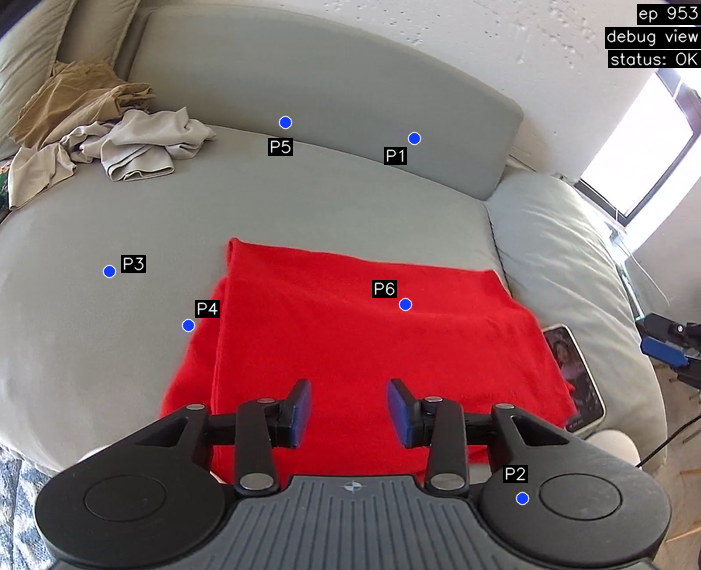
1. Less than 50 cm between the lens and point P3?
yes
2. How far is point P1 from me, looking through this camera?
59.2 cm
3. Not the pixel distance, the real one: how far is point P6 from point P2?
32.9 cm
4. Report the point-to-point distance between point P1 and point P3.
58.5 cm
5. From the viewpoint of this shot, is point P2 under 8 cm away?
yes
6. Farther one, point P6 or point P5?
point P5
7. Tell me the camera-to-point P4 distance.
26.5 cm
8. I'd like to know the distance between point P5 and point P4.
47.6 cm
